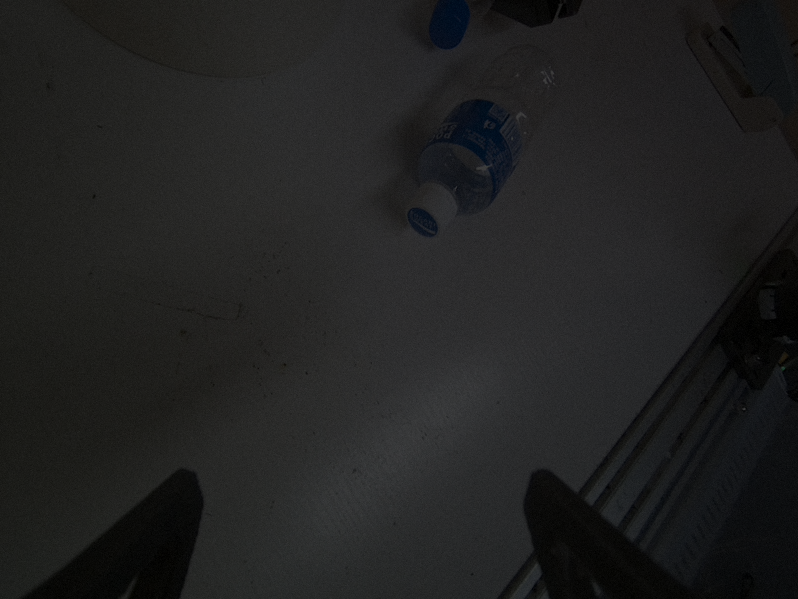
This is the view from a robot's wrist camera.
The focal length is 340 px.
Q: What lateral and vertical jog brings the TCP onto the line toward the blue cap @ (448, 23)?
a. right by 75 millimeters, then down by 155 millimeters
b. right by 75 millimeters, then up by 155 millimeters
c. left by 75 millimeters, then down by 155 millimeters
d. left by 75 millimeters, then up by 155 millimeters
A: b. right by 75 millimeters, then up by 155 millimeters
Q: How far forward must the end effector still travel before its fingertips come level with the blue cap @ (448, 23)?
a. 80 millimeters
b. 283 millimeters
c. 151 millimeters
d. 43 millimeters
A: b. 283 millimeters
